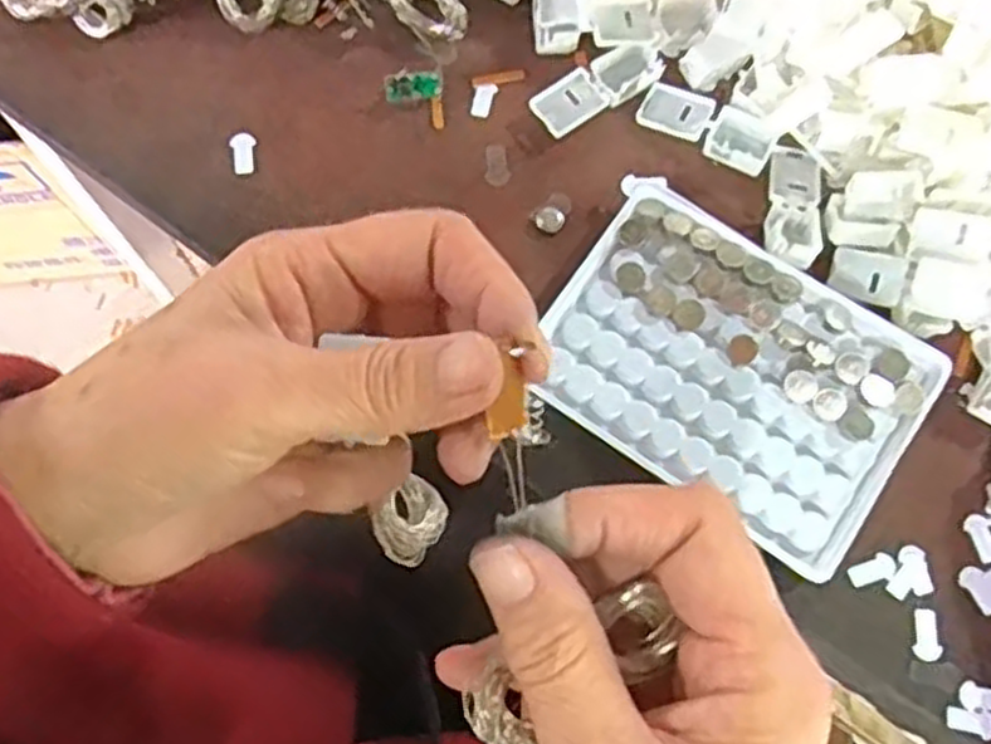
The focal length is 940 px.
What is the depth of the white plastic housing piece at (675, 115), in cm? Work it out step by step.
Edges: (642, 100), (710, 122)
True size ≈ 2.9 cm
Size in the image = √((710 − 642)² + (122 − 100)²) = 71 px
Distance = focal length × true size / size in the image = 940 × 2.9 / 71 = 38.4 cm
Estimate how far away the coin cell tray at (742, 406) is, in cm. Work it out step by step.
Edges: (566, 284), (890, 479)
True size ≈ 13.8 cm
Size in the image = √((890 − 566)² + (479 − 284)²) = 378 px
Distance = focal length × true size / size in the image = 940 × 13.8 / 378 = 34.3 cm
